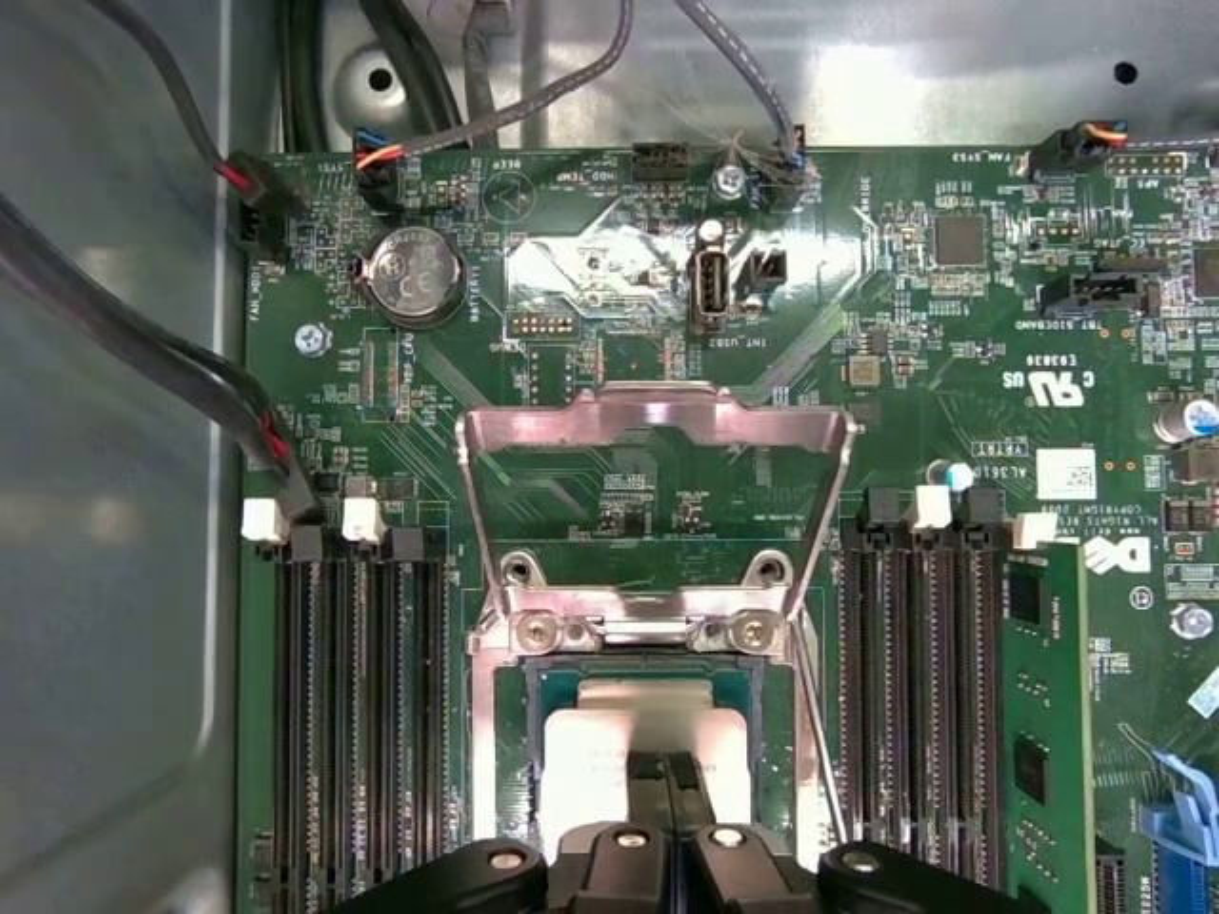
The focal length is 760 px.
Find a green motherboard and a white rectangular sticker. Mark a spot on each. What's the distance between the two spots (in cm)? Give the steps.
Green motherboard: pixel (1010, 328), depth ≈ 16.9 cm
White rectangular sticker: pixel (1063, 467), depth ≈ 16.7 cm
Difference across the image ≈ 3.3 cm
Depth difference = 16.9 - 16.7 = 0.2 cm
Total distance = √(difference across the image² + depth difference²) = √(3.3² + 0.2²) = 3.3 cm
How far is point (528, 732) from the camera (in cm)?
16.3
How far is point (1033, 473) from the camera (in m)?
0.167
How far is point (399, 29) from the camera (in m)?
0.187
